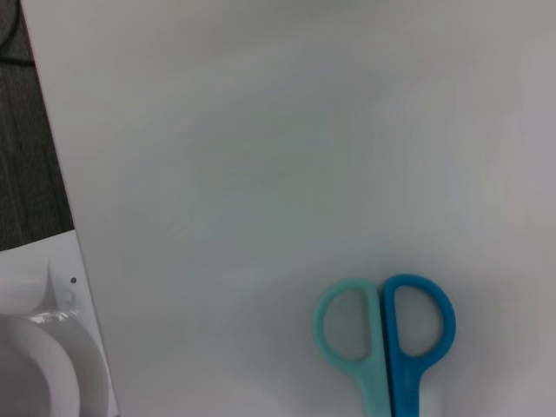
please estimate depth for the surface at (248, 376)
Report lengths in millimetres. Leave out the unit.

201

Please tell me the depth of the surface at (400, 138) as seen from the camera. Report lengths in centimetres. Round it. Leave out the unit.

21

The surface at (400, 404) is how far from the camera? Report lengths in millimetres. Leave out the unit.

192

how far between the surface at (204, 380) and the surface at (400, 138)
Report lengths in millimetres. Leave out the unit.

122

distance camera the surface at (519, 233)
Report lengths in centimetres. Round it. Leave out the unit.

20

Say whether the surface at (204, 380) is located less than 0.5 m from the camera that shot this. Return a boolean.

true

